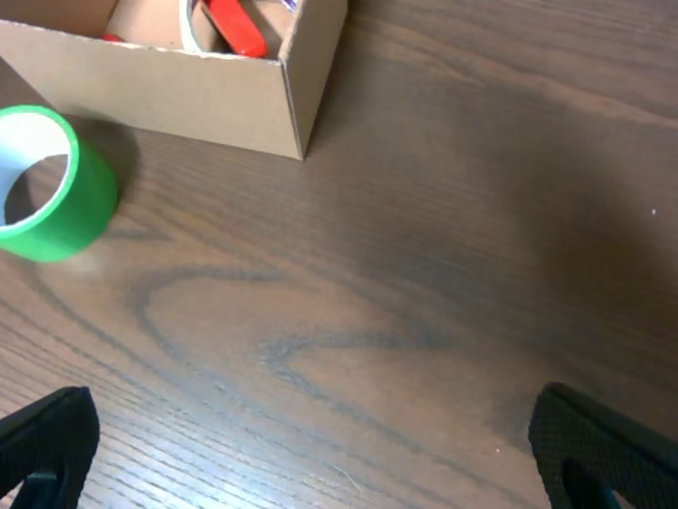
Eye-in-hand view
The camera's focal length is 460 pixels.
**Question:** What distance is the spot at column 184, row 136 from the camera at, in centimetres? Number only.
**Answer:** 32.0

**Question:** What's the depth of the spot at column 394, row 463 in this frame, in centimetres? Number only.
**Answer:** 25.7

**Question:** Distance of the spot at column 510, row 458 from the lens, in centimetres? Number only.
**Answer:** 25.7

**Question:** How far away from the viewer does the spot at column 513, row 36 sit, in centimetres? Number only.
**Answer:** 34.0

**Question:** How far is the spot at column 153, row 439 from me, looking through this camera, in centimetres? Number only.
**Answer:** 26.1

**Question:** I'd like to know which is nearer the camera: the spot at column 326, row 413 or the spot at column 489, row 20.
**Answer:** spot at column 326, row 413

